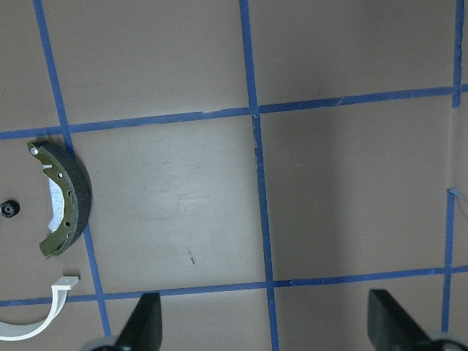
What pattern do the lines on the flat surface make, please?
A grid of blue lines
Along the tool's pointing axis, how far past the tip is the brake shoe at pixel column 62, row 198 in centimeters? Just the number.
27
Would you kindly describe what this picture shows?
A flat grey-brown surface marked with blue lines is seen from above, with a curved dark brake shoe, a small round black object and a curved white strip on the left, and dark gripper fingers at the bottom edge.
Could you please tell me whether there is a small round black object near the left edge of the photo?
Yes, there is.
